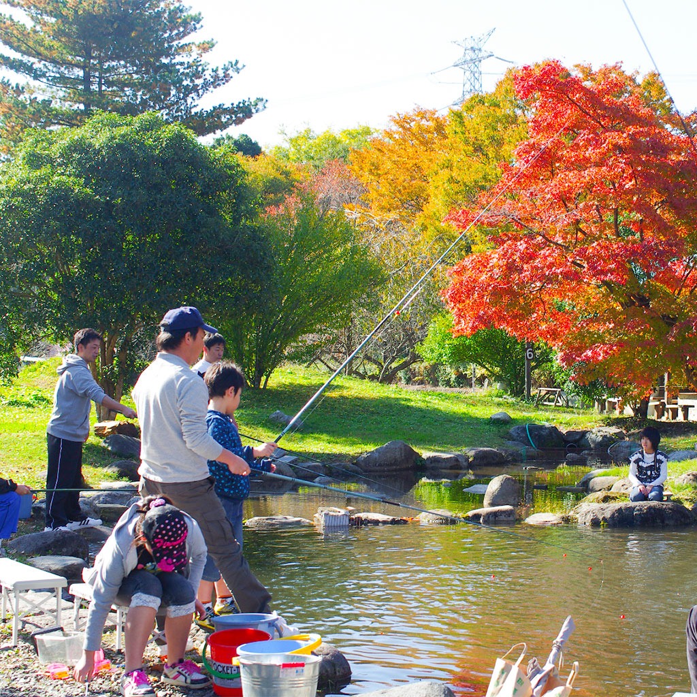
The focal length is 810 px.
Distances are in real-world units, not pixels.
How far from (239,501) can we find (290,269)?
14324mm

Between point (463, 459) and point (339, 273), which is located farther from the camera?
point (339, 273)

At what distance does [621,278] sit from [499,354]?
42.2ft

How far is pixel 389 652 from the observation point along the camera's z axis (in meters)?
4.72

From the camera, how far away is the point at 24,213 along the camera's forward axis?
12.4m

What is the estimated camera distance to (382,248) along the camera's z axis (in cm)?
2547

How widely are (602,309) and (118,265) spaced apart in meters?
7.77

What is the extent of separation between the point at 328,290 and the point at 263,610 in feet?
49.1

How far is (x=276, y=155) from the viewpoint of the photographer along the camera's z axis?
41.4 metres

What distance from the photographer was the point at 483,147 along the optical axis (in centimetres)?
2366

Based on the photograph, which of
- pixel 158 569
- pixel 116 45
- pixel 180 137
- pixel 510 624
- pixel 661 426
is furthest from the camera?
pixel 116 45

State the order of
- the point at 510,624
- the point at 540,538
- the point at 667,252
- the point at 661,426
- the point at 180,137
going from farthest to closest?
1. the point at 661,426
2. the point at 180,137
3. the point at 667,252
4. the point at 540,538
5. the point at 510,624

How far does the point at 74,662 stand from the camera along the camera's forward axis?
3.95 meters

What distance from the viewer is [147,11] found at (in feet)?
77.0

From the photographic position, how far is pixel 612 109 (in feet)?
38.8

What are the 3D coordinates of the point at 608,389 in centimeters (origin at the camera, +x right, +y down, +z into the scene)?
(690, 109, 2153)

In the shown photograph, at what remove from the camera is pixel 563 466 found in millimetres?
14875

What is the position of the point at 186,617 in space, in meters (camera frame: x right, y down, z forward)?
(-0.72, 1.21, 3.64)

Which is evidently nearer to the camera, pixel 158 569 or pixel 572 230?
pixel 158 569

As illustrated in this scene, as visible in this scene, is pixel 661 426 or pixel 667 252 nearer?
pixel 667 252

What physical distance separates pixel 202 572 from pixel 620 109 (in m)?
10.3

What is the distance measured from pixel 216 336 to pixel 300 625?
6.59ft

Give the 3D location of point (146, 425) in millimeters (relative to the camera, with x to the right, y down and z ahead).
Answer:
(-1004, 380, 4027)
